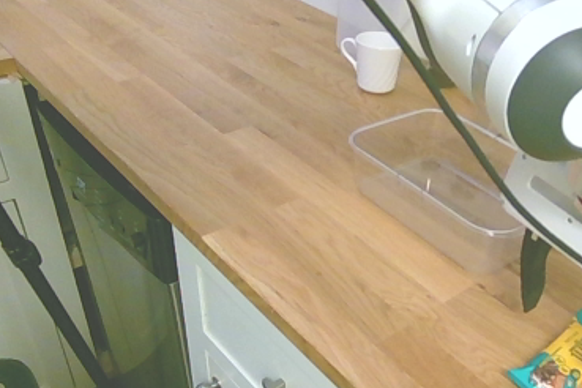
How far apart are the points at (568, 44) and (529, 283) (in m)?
0.29
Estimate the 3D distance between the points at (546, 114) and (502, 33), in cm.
5.5
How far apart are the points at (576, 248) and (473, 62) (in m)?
0.20
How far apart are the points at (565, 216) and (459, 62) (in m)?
0.18
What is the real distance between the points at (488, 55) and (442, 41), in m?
0.06
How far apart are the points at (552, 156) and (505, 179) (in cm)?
18.4
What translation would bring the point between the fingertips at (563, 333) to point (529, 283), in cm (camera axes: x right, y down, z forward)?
-3.2, -4.7, 0.0
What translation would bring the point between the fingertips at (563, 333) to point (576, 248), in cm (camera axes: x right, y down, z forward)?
-1.2, -8.0, -7.3
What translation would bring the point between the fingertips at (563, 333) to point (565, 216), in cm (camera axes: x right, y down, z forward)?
-2.1, -10.6, -7.4
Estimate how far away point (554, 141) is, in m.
0.35
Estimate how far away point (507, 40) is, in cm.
34.6
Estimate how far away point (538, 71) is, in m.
0.33
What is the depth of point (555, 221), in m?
0.51
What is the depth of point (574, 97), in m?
0.33
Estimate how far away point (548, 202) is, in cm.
51.1
